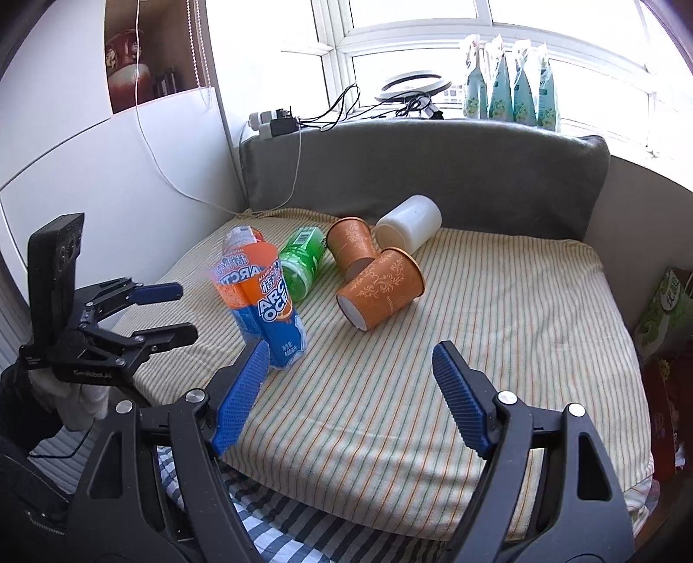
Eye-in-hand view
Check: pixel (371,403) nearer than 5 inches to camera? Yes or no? No
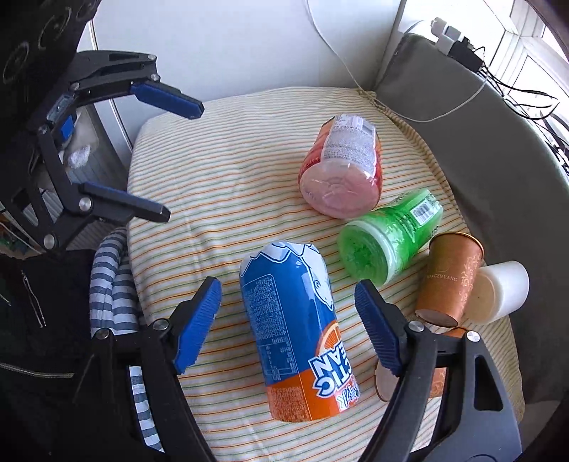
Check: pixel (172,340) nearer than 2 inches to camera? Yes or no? No
